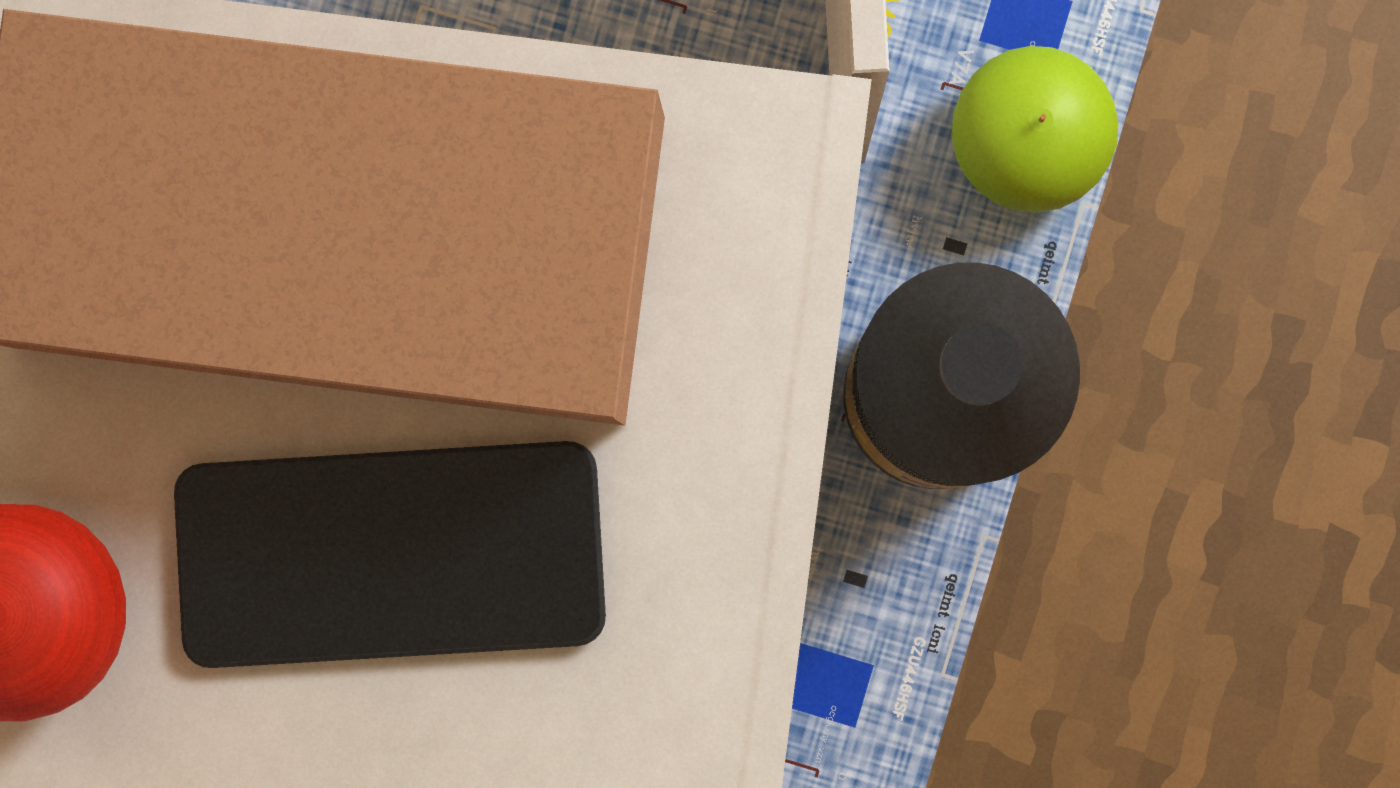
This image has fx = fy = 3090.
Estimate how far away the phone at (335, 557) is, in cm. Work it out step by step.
Physical size ≈ 15.6 cm
Edge pixels: (178, 567), (600, 541)
Size in pixels = √((600 − 178)² + (567 − 541)²) = 423 px
Distance from the camera = focal length × physical size ÷ size in pixels = 3090 × 15.6 ÷ 423 = 114.0 cm
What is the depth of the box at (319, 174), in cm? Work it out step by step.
Physical size ≈ 11.7 cm
Edge pixels: (293, 383), (335, 50)
Size in pixels = √((335 − 293)² + (383 − 50)²) = 336 px
Distance from the camera = focal length × physical size ÷ size in pixels = 3090 × 11.7 ÷ 336 = 107.6 cm
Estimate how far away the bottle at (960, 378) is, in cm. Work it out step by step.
Physical size ≈ 8.7 cm
Edge pixels: (867, 327), (1061, 434)
Size in pixels = √((1061 − 867)² + (434 − 327)²) = 222 px
Distance from the camera = focal length × physical size ÷ size in pixels = 3090 × 8.7 ÷ 222 = 121.1 cm
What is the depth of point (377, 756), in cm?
114.7
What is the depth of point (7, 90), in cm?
108.1
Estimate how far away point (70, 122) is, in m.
1.080
